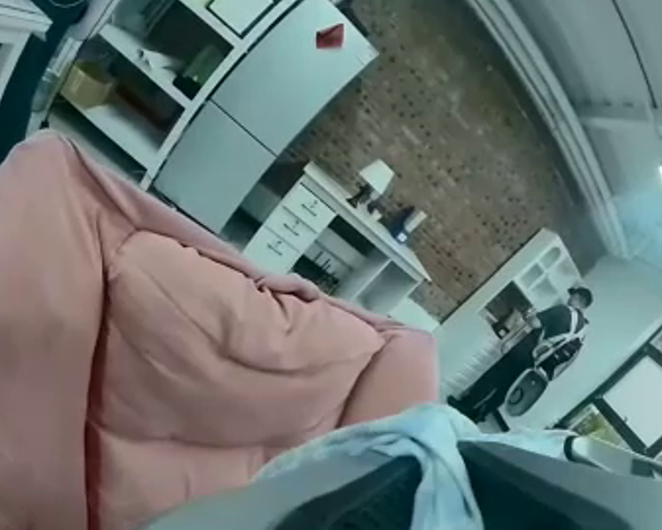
Is the spot at [358, 38] more in the foreground than the spot at [448, 503]? Return a boolean.
Answer:
false
How far is the spot at [332, 140] from me, looking through this camera? Use feet.
Answer:
7.9
What's the z-distance of the spot at [248, 199] from the camera? Use feet.
Answer:
8.1
Which is at a greater distance from the camera, the spot at [480, 370] or the spot at [301, 442]?
Answer:
spot at [480, 370]
Could you estimate how far the spot at [602, 50] is from the camera? Use feet.
Answer:
4.5
Say how far the spot at [480, 370] is from the spot at [358, 38]. Use feet.
Answer:
9.7
